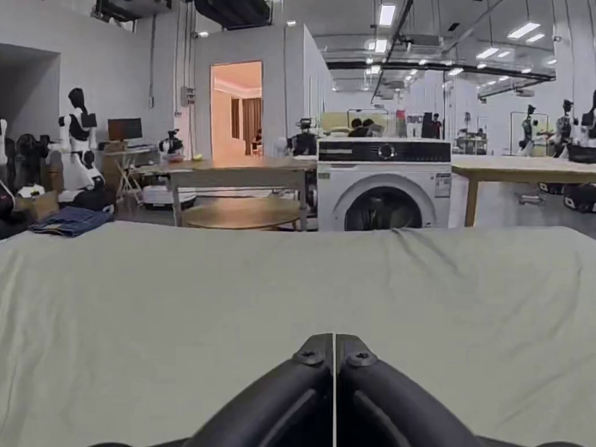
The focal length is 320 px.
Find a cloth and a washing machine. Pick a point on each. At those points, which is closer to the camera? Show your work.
Cloth: pixel (72, 220), depth ≈ 90.5 cm
Washing machine: pixel (377, 184), depth ≈ 136.6 cm
Comparison: 90.5 < 136.6
Closer to the camera: cloth
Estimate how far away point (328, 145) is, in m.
1.364
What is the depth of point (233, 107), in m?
7.070
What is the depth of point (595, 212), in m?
3.180
